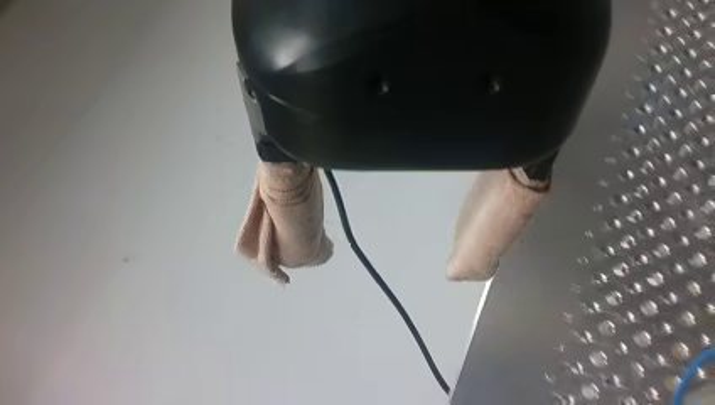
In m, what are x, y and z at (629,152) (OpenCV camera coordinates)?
(0.187, -0.046, 0.362)

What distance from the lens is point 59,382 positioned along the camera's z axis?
115.1 centimetres

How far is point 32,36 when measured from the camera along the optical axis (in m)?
1.782

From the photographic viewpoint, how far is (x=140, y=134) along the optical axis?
1.447 metres

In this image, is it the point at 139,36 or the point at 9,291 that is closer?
the point at 9,291

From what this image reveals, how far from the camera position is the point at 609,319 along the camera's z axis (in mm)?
312

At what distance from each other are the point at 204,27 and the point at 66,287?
2.821ft

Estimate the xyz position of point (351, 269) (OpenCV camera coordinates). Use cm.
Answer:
(-2.7, 11.4, 114.7)

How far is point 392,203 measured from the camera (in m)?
1.209

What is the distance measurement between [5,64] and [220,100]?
0.900 m

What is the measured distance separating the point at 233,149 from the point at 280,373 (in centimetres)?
59.6

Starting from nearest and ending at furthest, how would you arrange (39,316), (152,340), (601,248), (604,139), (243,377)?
(601,248) → (604,139) → (243,377) → (152,340) → (39,316)

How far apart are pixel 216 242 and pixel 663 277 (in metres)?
1.064

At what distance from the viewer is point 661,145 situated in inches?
14.12

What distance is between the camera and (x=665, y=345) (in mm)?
299

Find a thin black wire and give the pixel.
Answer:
(378, 279)

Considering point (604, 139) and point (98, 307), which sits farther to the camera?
point (98, 307)

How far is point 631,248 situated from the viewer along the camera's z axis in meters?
0.330
